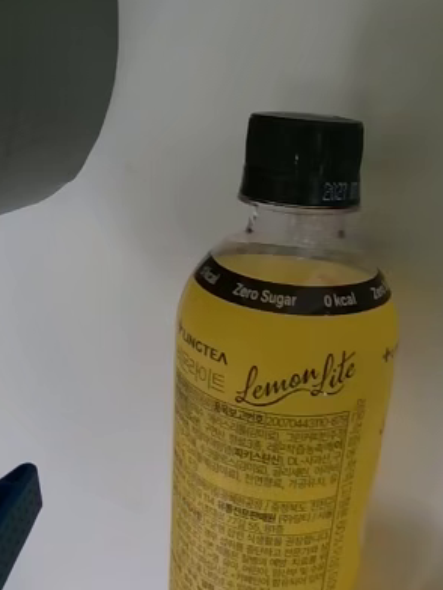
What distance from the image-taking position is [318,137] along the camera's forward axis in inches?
5.55

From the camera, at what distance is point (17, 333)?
296 millimetres

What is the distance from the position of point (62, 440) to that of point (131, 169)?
14.8 centimetres

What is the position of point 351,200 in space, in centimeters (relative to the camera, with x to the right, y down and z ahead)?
(3.3, -2.4, 14.9)

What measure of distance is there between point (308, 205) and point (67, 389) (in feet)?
0.602

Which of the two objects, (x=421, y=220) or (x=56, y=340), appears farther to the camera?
(x=56, y=340)

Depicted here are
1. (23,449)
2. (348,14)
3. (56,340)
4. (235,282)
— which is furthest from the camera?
(23,449)

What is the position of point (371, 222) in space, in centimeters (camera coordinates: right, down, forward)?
(4.7, -2.3, 18.2)

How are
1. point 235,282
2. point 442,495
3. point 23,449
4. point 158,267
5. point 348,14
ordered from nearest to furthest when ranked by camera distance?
point 235,282 < point 348,14 < point 442,495 < point 158,267 < point 23,449

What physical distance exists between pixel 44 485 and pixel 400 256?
0.236m

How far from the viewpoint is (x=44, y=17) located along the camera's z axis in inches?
7.34

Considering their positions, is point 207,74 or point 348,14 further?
point 207,74

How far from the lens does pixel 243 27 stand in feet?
0.618

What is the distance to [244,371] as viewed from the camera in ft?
0.471

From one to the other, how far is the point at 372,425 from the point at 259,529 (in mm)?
41

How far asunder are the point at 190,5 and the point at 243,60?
0.027 metres

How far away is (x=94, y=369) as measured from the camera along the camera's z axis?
0.273 m

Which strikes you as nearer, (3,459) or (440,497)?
(440,497)

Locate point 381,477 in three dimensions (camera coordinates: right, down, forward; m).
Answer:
(0.057, 0.065, 0.204)

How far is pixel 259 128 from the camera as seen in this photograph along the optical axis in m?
0.146

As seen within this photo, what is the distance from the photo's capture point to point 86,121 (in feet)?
0.733

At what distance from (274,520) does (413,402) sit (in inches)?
2.55

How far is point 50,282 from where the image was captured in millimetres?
272
